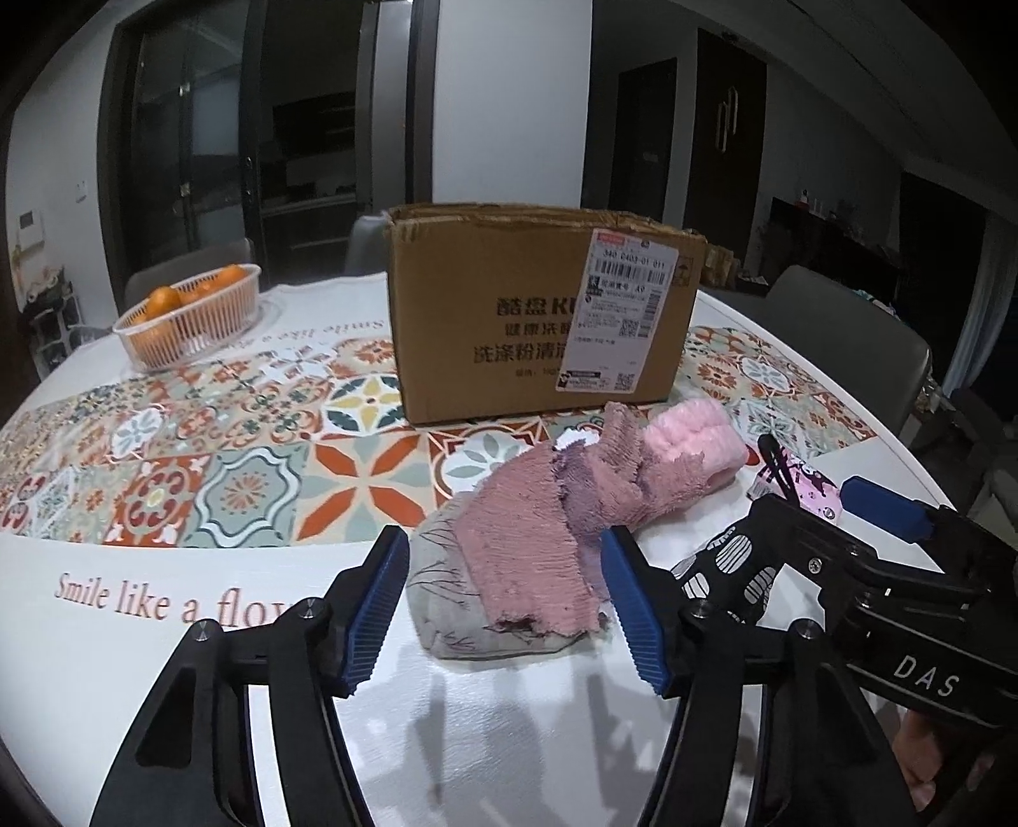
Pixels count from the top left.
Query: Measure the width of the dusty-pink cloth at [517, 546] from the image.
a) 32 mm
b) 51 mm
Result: b
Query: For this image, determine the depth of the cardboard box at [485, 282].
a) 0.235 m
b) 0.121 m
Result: a
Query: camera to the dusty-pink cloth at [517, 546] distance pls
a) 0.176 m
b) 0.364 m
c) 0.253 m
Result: a
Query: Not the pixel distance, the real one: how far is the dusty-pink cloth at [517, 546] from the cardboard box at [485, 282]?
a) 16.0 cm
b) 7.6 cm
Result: a
